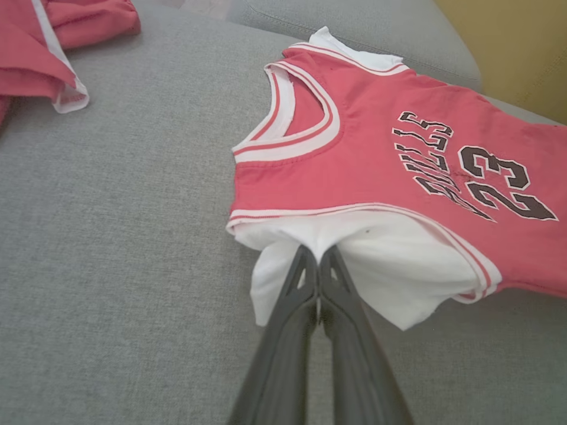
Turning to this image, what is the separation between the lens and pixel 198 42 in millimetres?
333

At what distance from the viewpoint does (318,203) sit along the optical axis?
20.6 cm

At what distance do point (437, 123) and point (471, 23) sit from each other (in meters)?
0.673

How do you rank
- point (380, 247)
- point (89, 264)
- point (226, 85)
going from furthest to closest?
1. point (226, 85)
2. point (89, 264)
3. point (380, 247)

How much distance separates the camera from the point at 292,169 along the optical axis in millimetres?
230

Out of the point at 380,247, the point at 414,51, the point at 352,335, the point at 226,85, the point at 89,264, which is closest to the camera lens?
the point at 352,335

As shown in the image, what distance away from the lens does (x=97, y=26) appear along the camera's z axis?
0.908ft

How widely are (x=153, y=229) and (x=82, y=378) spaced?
87 millimetres

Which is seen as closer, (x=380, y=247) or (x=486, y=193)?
(x=380, y=247)

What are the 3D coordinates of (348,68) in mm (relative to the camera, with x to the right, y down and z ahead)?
(77, -172, 341)

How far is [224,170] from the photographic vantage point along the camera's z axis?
22.5 centimetres

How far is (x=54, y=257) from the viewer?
6.91 inches

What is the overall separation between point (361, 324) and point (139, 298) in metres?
0.146

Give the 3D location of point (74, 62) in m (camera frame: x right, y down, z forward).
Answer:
(-0.183, -0.132, 0.273)

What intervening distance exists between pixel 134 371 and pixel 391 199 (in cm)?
19.5

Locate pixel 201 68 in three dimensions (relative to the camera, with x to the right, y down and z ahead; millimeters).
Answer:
(-79, -141, 298)

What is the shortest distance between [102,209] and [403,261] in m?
0.183

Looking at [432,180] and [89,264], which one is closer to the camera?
[89,264]

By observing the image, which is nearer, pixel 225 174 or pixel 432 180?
pixel 225 174

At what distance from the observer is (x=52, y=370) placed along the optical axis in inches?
5.86

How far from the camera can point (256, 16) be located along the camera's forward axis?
1.755ft

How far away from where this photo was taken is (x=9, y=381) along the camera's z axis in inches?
5.68

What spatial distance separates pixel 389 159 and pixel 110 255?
22.5 centimetres
